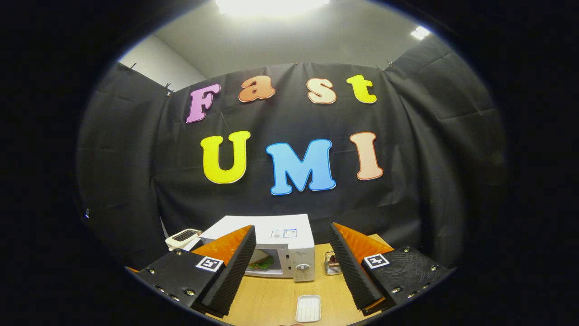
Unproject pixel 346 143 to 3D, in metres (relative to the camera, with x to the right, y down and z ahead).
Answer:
(0.316, -0.146, 0.758)

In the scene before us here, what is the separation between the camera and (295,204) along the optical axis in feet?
2.41

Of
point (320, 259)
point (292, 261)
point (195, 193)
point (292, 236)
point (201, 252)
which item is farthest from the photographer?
point (195, 193)

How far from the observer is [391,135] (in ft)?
2.39

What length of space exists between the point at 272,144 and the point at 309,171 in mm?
253

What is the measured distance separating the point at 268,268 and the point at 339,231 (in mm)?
527

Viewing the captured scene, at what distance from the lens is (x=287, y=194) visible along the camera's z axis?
2.430 feet

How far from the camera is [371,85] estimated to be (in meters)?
0.75

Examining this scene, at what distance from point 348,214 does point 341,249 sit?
0.70m

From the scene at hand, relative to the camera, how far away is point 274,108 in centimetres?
75.3

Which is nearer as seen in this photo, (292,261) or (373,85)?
(292,261)

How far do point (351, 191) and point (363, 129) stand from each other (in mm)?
422

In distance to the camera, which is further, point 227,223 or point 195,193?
point 195,193

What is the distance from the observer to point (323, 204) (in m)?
0.73

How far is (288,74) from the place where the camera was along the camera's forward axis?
2.512 ft

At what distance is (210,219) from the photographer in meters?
0.70

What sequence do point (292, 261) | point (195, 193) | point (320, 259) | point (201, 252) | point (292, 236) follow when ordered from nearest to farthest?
point (201, 252) < point (292, 261) < point (292, 236) < point (320, 259) < point (195, 193)

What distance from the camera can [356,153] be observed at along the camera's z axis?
2.464 ft

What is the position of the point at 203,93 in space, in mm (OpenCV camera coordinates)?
(-597, -571, 734)

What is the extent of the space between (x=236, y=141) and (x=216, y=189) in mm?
316

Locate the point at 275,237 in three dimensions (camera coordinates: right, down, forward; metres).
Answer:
(-0.049, 0.269, 0.425)

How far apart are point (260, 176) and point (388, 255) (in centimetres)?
70.6
